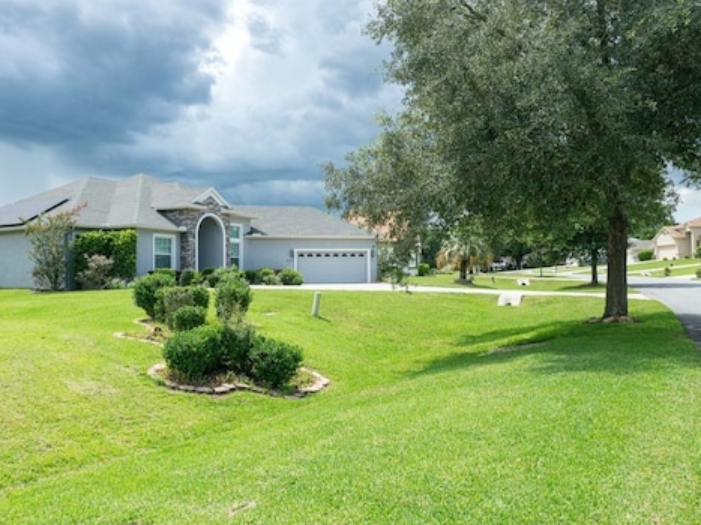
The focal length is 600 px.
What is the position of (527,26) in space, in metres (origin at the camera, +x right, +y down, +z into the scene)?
(3.84, -5.15, 13.41)

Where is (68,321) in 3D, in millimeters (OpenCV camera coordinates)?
(-7273, 1529, 15099)

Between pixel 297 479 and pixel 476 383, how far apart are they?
5.02 metres

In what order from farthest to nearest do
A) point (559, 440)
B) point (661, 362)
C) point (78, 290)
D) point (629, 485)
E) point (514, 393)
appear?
point (78, 290), point (661, 362), point (514, 393), point (559, 440), point (629, 485)

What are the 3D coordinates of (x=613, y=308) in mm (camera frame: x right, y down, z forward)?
(7581, 1325, 18079)

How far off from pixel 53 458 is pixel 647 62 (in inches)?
554

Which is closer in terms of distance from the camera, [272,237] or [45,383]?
[45,383]

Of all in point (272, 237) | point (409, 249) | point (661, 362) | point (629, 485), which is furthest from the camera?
point (272, 237)

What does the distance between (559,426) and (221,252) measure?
2872 cm

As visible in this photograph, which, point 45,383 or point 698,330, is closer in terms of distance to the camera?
point 45,383

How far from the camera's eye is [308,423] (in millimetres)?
8481

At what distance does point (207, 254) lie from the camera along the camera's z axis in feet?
113

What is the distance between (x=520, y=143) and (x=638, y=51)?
3.29 meters

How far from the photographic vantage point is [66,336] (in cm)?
1215

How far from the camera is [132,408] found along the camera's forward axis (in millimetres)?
9409

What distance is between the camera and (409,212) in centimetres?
1506

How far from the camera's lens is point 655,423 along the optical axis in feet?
22.4

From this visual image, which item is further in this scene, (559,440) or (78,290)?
(78,290)

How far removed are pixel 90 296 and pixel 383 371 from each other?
493 inches

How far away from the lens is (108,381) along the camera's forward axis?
33.2 ft

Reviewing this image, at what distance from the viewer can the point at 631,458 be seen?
571cm

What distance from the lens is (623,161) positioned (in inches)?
521

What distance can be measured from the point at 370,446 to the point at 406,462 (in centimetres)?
76
